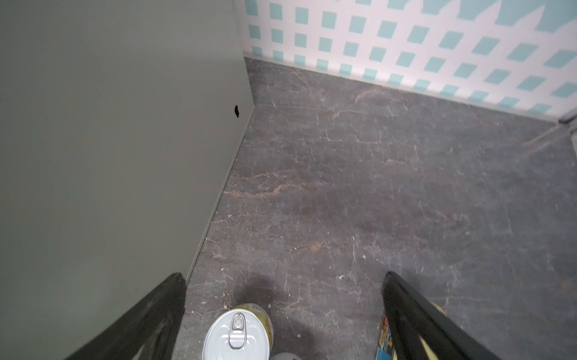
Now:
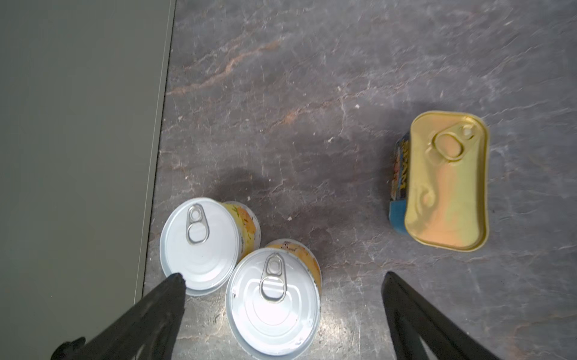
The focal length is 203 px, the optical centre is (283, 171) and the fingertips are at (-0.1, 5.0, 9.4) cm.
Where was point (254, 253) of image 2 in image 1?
out of view
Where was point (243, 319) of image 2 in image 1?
out of view
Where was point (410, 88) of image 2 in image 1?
[402, 257]
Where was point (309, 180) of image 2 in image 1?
[320, 306]
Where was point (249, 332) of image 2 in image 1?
out of view
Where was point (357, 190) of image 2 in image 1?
[354, 328]
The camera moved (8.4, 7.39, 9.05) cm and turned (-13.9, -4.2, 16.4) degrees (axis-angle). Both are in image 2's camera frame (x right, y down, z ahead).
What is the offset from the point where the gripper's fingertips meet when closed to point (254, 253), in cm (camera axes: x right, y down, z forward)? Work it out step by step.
Match in image 1: out of view, so can't triangulate
Depth ≈ 16.3 cm
Right of the camera ≈ -2.3 cm
Down from the camera ≈ 6.2 cm
Offset = (right, down, depth) - fingertips = (-2.3, 6.2, 16.3) - (-0.1, 5.0, 9.4) = (-2.2, 1.2, 6.9) cm
Would the fingertips close on that exact spot? no
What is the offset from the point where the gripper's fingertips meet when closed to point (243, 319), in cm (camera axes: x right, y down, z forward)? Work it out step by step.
Match in image 1: out of view, so can't triangulate
Depth ≈ 15.7 cm
Right of the camera ≈ -3.1 cm
Down from the camera ≈ 10.8 cm
Offset = (right, down, depth) - fingertips = (-3.1, 10.8, 15.7) - (-0.1, 5.0, 9.4) = (-3.0, 5.8, 6.3) cm
Would the fingertips close on that exact spot? no
